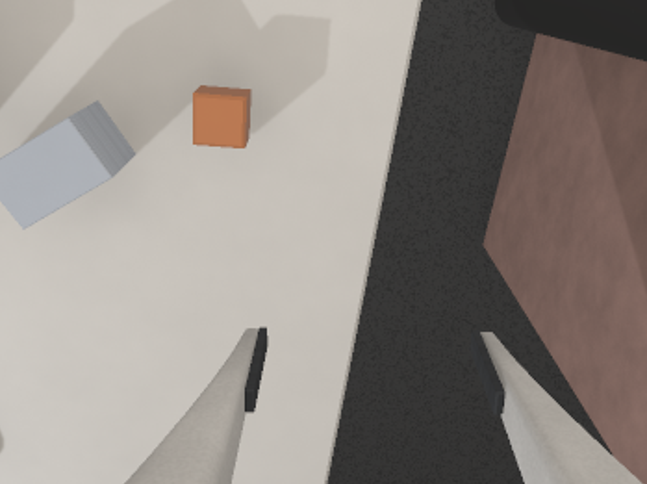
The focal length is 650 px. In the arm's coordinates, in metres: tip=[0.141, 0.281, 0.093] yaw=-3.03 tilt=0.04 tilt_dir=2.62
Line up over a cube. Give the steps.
Cube: pixel (221, 117)
Going straight down, the gripper lands at: (344, 169)
Error right in the image ~ -0.056 m
Error up in the image ~ 0.029 m
Image right, in the arm's axes = (cos(yaw), sin(yaw)) = (cos(-3.03), sin(-3.03)) = (-0.994, -0.111)
Image up, in the arm's axes = (-sin(yaw), cos(yaw)) = (0.111, -0.994)
Move = error right * image right + error up * image up = -0.056 * (-0.994, -0.111) + 0.029 * (0.111, -0.994) = (0.059, -0.023) m
New position = tip + move = (0.141, 0.281) + (0.059, -0.023) = (0.200, 0.258) m
Length of the move = sqrt(0.059**2 + (-0.023)**2) = 0.063 m
Lined up already (within 0.02 m)? 0.063 >= 0.02, so no
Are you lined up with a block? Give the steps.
Block: pixel (58, 165)
Going straight down, the gripper lands at: (344, 169)
Error right in the image ~ -0.122 m
Error up in the image ~ 0.012 m
Image right, in the arm's axes = (cos(yaw), sin(yaw)) = (cos(-3.03), sin(-3.03)) = (-0.994, -0.111)
Image up, in the arm's axes = (-sin(yaw), cos(yaw)) = (0.111, -0.994)
Move = error right * image right + error up * image up = -0.122 * (-0.994, -0.111) + 0.012 * (0.111, -0.994) = (0.123, 0.002) m
New position = tip + move = (0.141, 0.281) + (0.123, 0.002) = (0.264, 0.283) m
Length of the move = sqrt(0.123**2 + 0.002**2) = 0.123 m
Lined up (within 0.02 m)? 0.123 >= 0.02, so no
